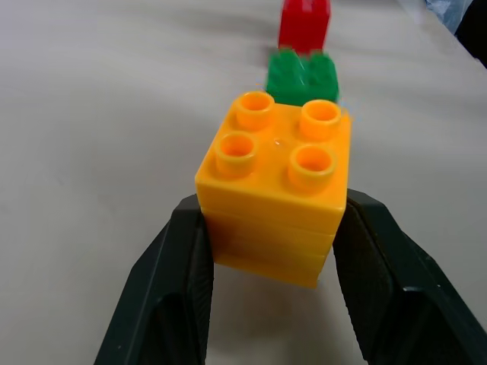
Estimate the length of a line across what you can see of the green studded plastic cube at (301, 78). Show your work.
True span ≈ 3.3 cm
Opposite edges: (268, 75), (337, 82)
Span in the image = √((337 − 268)² + (82 − 75)²) = 69 px
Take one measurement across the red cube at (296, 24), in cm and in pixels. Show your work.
True span ≈ 3.0 cm
Opposite edges: (280, 22), (326, 28)
Span in the image = √((326 − 280)² + (28 − 22)²) = 46 px
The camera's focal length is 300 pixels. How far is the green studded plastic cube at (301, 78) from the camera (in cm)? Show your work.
Distance from the camera = focal length × true span / span in the image = 300 × 3.3 / 69 = 14.3 cm
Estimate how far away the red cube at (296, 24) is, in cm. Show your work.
Distance from the camera = focal length × true span / span in the image = 300 × 3.0 / 46 = 19.6 cm
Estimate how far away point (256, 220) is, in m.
0.074
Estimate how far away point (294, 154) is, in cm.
6.9
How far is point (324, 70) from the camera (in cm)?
14.7
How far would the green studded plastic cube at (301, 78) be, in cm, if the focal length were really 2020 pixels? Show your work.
Distance from the camera = focal length × true span / span in the image = 2020 × 3.3 / 69 = 96.6 cm
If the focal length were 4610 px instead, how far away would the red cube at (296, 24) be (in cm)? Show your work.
Distance from the camera = focal length × true span / span in the image = 4610 × 3.0 / 46 = 300.7 cm
